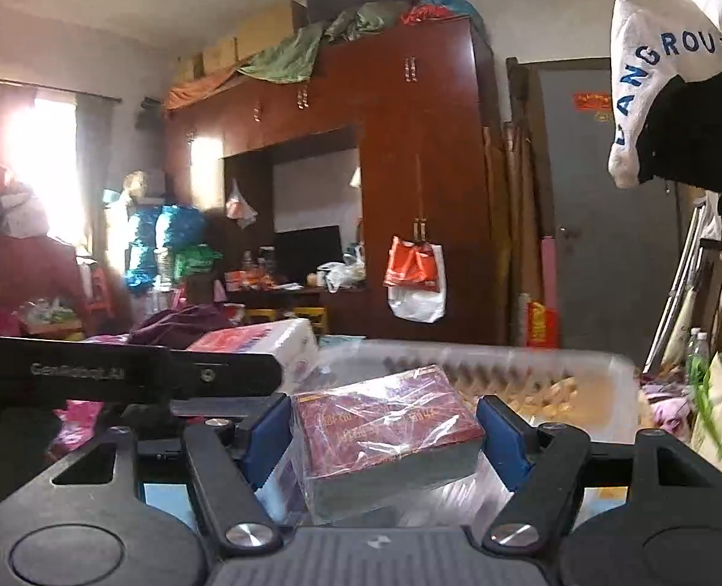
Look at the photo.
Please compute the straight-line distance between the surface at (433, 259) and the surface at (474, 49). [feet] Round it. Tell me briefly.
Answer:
Around 4 feet.
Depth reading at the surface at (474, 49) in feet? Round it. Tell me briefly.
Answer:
Approximately 7 feet.
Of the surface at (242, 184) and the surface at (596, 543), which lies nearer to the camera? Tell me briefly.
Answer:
The surface at (596, 543), it seems.
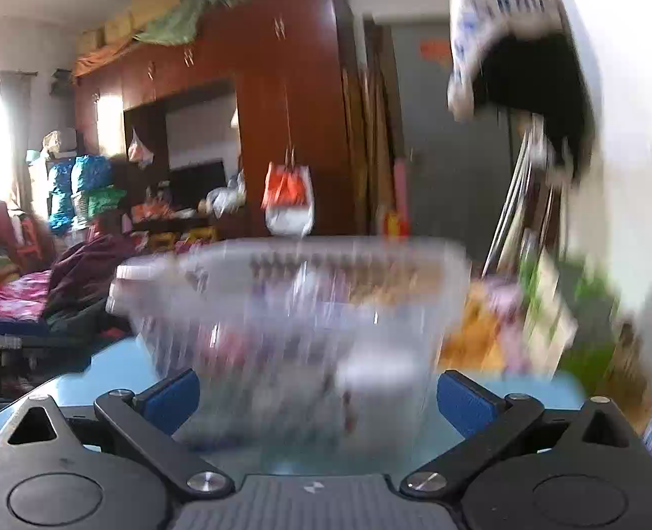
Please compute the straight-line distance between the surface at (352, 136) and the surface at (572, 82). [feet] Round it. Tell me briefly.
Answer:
Around 5 feet.
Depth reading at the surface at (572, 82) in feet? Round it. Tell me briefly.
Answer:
Approximately 3 feet.
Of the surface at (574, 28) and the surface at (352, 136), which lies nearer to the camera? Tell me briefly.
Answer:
The surface at (574, 28), it seems.
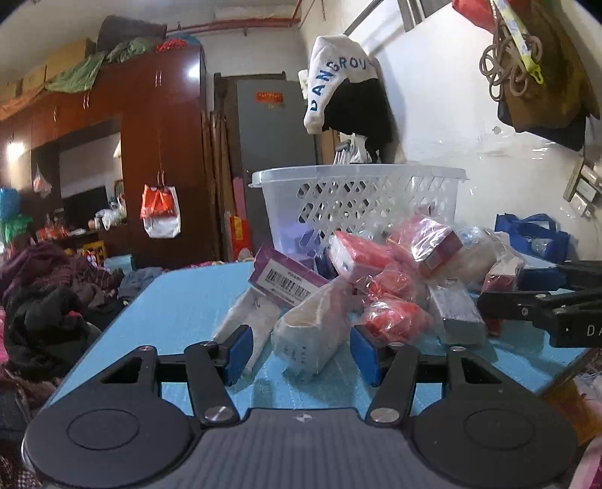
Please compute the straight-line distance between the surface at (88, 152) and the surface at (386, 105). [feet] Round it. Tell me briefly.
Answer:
Around 10 feet.
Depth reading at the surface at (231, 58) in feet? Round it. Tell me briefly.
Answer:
Approximately 8 feet.
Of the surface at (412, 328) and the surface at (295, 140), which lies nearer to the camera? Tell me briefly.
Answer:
The surface at (412, 328), it seems.
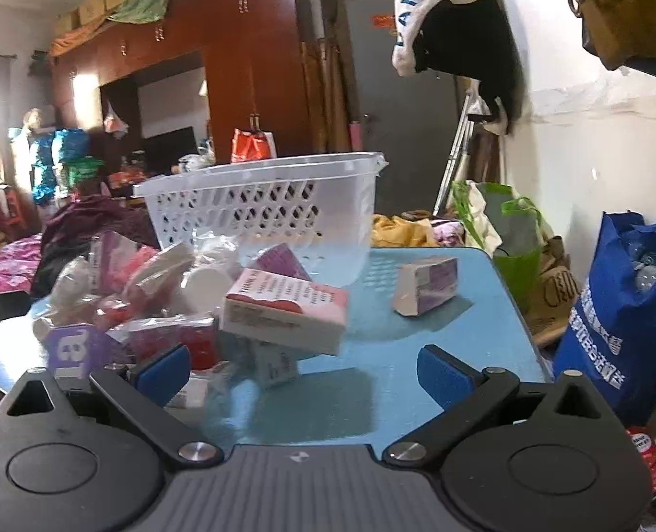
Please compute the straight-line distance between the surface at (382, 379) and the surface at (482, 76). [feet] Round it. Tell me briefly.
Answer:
Around 4 feet.
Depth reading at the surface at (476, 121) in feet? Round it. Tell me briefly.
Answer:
Approximately 4 feet.
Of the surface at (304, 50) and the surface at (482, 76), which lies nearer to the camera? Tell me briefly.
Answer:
The surface at (482, 76), it seems.
